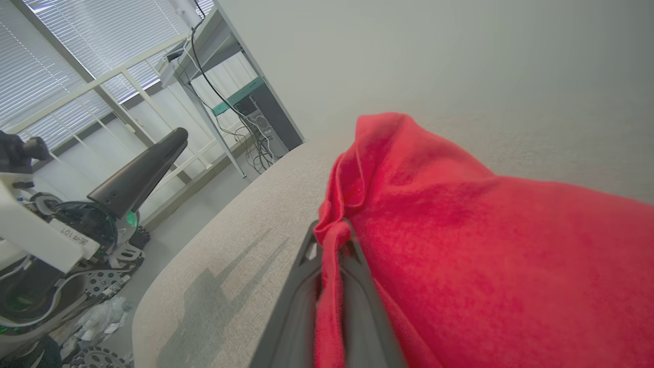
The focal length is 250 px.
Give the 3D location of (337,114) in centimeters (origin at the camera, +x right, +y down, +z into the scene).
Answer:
(3.7, -29.2, 81.2)

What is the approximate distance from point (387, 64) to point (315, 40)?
0.216 meters

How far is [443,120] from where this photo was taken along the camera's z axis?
353 mm

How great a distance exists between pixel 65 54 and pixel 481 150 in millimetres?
2466

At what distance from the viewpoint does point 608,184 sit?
0.482ft

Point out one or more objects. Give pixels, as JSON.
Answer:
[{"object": "red cloth", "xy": [459, 246]}]

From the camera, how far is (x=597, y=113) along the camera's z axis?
202mm

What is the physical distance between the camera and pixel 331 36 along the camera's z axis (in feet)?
2.099

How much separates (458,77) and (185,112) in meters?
2.153

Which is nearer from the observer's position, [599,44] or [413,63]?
[599,44]

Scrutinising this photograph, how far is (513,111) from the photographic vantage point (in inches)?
10.69

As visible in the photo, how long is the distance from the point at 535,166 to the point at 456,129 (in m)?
0.138

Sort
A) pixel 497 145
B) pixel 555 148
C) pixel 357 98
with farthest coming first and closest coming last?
pixel 357 98 > pixel 497 145 > pixel 555 148

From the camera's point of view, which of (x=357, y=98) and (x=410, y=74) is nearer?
(x=410, y=74)

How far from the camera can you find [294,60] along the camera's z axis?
29.92 inches

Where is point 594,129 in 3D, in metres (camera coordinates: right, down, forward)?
(0.211, -0.059, 0.188)

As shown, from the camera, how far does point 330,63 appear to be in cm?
69.9

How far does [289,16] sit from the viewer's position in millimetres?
669
